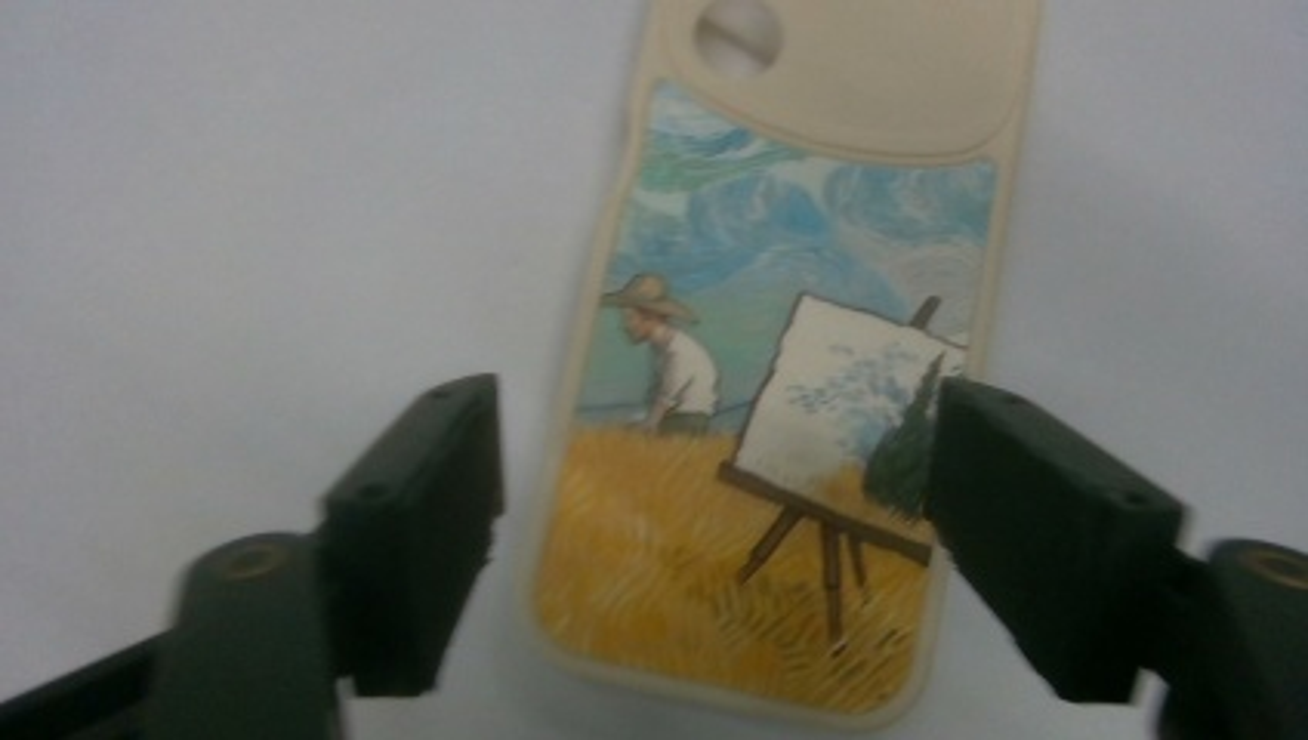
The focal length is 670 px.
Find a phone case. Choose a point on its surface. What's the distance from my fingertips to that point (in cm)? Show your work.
Where the fingertips would meet: pixel (705, 408), depth ~ 11.2 cm
Phone case: pixel (738, 578), depth ~ 12.4 cm
Forward = object depth - fingertip depth = 12.4 - 11.2 = 1.2 cm
Right of the fingertips ~ 0.7 cm
Down from the fingertips ~ 3.2 cm
Total distance = sqrt(forward**2 + right**2 + down**2) = sqrt(1.2**2 + 0.7**2 + 3.2**2) = 3.5 cm
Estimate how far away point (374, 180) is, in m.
0.15
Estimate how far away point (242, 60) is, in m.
0.15
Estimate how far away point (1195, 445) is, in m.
0.14
